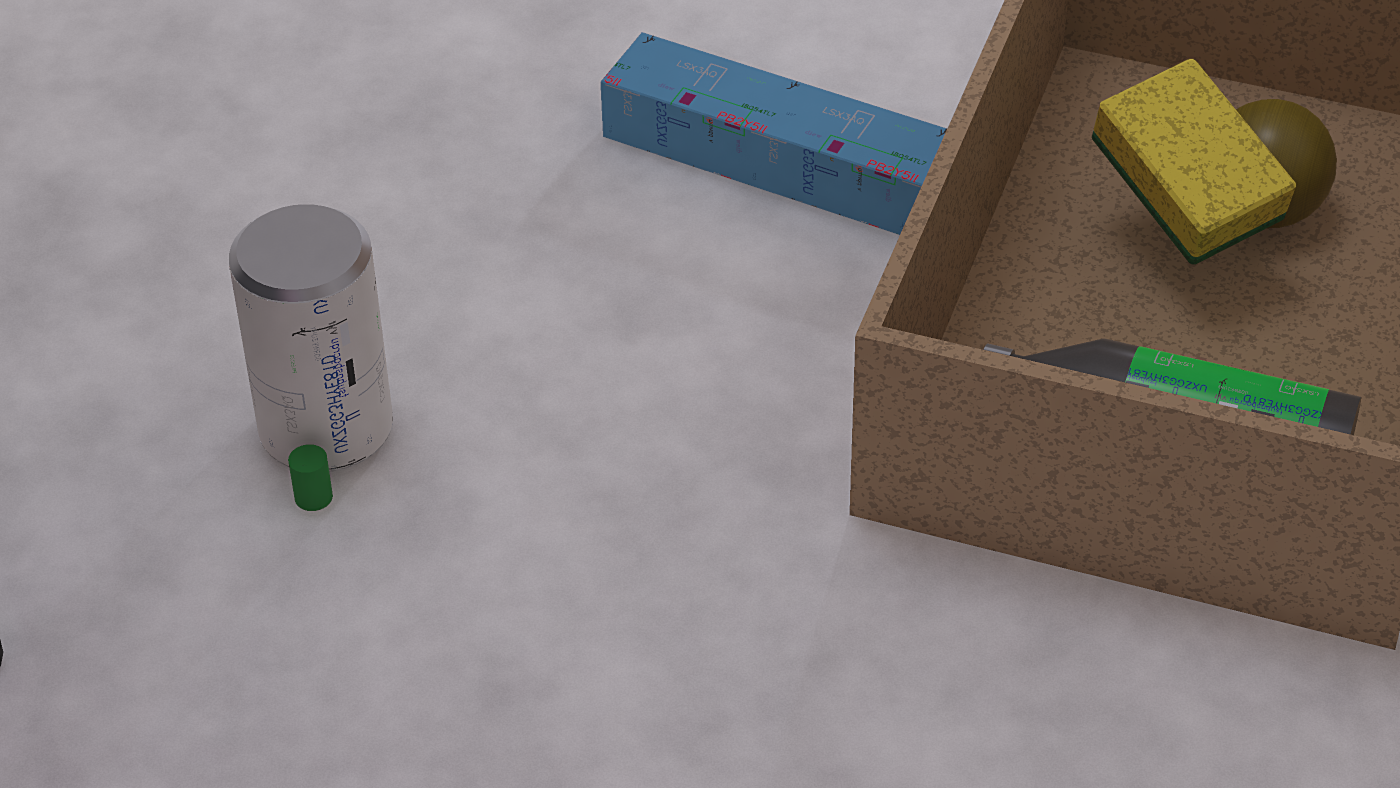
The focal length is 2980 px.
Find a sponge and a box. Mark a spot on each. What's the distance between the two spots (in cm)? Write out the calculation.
Sponge: pixel (1193, 161), depth ≈ 147.4 cm
Box: pixel (768, 131), depth ≈ 155.6 cm
Gap in the image plane ≈ 20.9 cm
Depth gap = 155.6 - 147.4 = 8.2 cm
Total distance = √(gap in the image plane² + depth gap²) = √(20.9² + 8.2²) = 22.5 cm
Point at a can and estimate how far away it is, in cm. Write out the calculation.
Position in the image: (312, 333)
Opposite edges: (293, 205), (325, 451)
Size in pixels = √((325 - 293)² + (451 - 205)²) = 248 px
Real size ≈ 12.0 cm
Distance = focal length × real size / size in pixels = 2980 × 12.0 / 248 = 144.2 cm
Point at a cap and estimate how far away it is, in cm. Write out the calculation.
Position in the image: (310, 477)
Opposite edges: (305, 445), (316, 510)
Size in pixels = √((316 - 305)² + (510 - 445)²) = 66 px
Real size ≈ 3.2 cm
Distance = focal length × real size / size in pixels = 2980 × 3.2 / 66 = 144.5 cm
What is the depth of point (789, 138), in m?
1.551
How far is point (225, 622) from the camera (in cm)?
137.9
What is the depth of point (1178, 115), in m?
1.488
